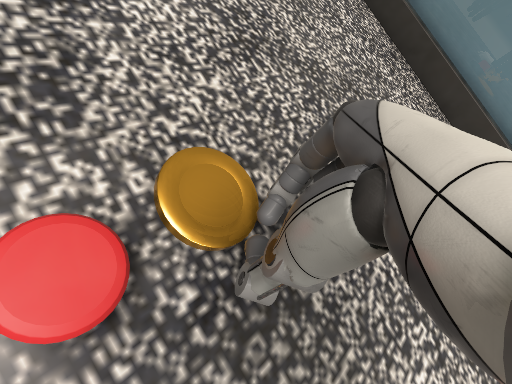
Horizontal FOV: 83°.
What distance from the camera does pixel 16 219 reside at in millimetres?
131

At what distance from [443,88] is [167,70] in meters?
0.510

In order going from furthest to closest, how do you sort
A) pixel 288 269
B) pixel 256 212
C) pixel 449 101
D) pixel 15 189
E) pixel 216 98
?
1. pixel 449 101
2. pixel 216 98
3. pixel 256 212
4. pixel 15 189
5. pixel 288 269

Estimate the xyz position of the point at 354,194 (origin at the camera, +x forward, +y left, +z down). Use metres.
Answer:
(0.087, -0.030, 0.001)

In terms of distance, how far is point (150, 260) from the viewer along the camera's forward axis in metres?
0.154

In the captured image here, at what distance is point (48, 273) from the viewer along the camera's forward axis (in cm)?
11.3

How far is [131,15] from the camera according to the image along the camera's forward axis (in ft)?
0.715

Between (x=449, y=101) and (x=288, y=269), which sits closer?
(x=288, y=269)

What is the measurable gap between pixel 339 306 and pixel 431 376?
106 millimetres

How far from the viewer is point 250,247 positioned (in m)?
0.163

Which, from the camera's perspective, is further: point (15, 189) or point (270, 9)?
point (270, 9)

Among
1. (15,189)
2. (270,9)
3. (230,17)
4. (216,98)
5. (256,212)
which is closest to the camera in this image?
(15,189)

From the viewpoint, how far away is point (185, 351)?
0.477ft

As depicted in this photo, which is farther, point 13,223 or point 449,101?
point 449,101

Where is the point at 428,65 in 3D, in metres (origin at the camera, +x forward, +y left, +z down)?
(0.518, -0.310, -0.227)

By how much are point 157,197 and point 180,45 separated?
140 mm

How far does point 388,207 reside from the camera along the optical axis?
0.074 metres

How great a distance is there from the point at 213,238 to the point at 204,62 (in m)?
0.154

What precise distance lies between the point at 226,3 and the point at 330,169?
23.3 centimetres

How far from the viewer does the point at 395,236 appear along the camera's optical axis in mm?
70

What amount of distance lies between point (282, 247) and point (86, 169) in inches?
4.56

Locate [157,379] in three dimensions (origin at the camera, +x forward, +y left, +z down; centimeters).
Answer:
(13.4, 4.6, 8.8)

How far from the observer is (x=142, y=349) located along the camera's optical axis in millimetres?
136
